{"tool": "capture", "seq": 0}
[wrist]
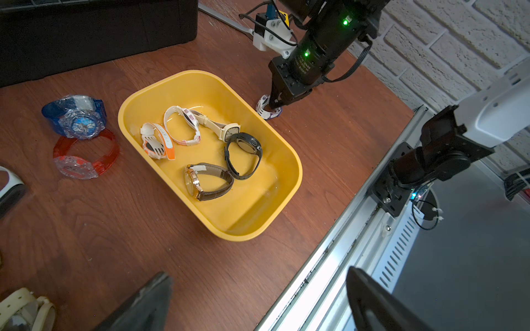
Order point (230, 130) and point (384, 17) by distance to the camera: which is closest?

Point (230, 130)

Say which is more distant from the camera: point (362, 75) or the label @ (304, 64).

Point (362, 75)

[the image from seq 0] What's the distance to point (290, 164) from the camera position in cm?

29.2 centimetres

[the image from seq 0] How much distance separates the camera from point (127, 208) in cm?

25.0 centimetres

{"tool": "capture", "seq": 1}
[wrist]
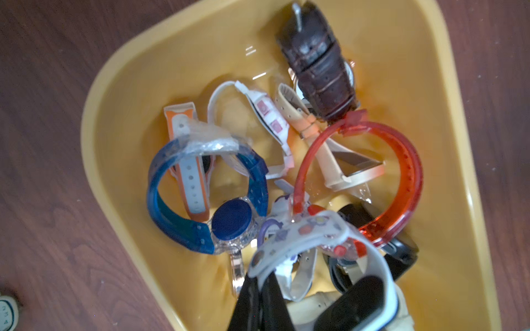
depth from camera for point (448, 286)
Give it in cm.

12.2 centimetres

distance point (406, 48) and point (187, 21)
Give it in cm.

10.1 centimetres

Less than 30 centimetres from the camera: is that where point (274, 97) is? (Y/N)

Y

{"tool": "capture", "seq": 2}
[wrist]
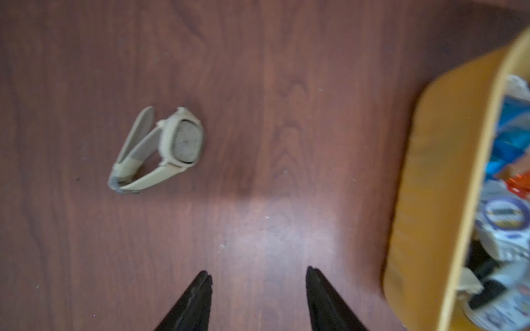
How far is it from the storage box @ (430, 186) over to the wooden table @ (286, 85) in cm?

13.0 centimetres

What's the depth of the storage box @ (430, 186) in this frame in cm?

13.7 centimetres

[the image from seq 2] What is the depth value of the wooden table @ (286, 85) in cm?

15.4 centimetres

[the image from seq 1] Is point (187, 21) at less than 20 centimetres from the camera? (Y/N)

Y

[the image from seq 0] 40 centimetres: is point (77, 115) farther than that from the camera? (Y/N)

N

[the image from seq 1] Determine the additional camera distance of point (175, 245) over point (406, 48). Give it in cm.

2.5 centimetres

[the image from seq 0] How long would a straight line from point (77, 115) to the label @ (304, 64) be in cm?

31.4 centimetres

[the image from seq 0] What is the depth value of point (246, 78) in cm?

40.9 centimetres

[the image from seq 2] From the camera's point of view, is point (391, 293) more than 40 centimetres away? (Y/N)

N

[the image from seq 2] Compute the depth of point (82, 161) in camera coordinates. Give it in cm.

14.6 centimetres

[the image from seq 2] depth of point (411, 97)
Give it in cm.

16.5 centimetres

